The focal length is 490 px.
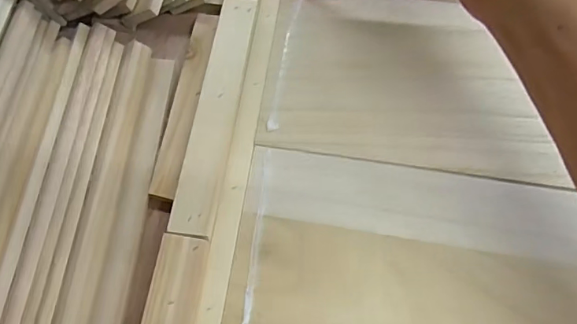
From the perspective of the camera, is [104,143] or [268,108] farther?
[268,108]

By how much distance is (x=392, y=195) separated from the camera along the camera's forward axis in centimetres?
32.9

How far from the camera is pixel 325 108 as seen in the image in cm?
35.3

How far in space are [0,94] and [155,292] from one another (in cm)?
16.6

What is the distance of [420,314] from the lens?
0.959 ft

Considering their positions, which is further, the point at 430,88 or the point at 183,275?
the point at 430,88

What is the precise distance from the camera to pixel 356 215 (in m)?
0.319

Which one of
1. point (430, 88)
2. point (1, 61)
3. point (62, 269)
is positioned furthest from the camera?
point (430, 88)

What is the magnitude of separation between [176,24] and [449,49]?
0.206 metres

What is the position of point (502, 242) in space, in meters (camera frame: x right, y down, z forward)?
(0.127, 0.048, 0.314)

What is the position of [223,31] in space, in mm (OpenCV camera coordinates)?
(-48, -97, 358)

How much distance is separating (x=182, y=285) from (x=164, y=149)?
9.7 centimetres

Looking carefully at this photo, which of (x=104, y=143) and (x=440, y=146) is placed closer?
(x=104, y=143)

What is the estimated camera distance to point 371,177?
13.20 inches

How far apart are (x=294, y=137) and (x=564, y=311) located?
0.187 m

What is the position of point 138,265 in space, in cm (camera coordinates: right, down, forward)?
(-9.5, 6.5, 29.8)

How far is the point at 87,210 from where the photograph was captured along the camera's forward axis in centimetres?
28.7

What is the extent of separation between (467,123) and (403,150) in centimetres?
4.7

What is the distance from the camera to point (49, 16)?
34.7 centimetres

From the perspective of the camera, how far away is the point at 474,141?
1.128 feet

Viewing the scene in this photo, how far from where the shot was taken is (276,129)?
13.31 inches

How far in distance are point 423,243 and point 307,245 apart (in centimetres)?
7.0

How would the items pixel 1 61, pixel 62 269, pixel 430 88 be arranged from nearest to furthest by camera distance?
pixel 62 269
pixel 1 61
pixel 430 88
